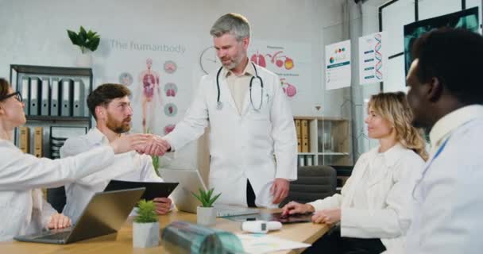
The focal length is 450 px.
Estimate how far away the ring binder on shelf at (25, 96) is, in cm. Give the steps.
Edge pixels: (26, 76), (26, 115)
Real size ≈ 34.0 cm
Size in the image = 115 − 76 = 39 px
Distance from the camera = focal length × real size / size in the image = 450 × 34.0 / 39 = 392.3 cm
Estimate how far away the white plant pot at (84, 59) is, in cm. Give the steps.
Edge pixels: (85, 49), (85, 67)
Real size ≈ 17.3 cm
Size in the image = 67 − 49 = 18 px
Distance from the camera = focal length × real size / size in the image = 450 × 17.3 / 18 = 432.5 cm
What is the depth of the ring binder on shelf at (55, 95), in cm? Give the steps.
Edge pixels: (55, 78), (54, 116)
Real size ≈ 33.7 cm
Size in the image = √((55 − 54)² + (116 − 78)²) = 38 px
Distance from the camera = focal length × real size / size in the image = 450 × 33.7 / 38 = 399.1 cm
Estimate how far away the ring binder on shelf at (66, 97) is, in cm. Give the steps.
Edge pixels: (68, 78), (67, 116)
Real size ≈ 34.1 cm
Size in the image = √((68 − 67)² + (116 − 78)²) = 38 px
Distance from the camera = focal length × real size / size in the image = 450 × 34.1 / 38 = 403.8 cm
